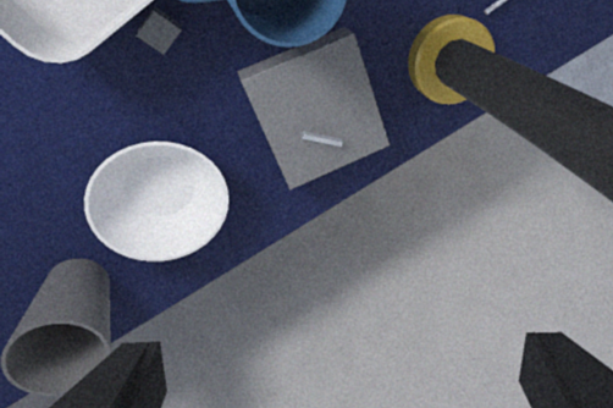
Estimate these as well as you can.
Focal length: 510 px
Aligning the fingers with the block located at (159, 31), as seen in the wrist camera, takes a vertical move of 1.5 inches up.
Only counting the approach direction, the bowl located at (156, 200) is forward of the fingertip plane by 14.2 inches.
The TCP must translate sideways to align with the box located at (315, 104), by 0.4 inches to the left.
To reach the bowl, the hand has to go left.
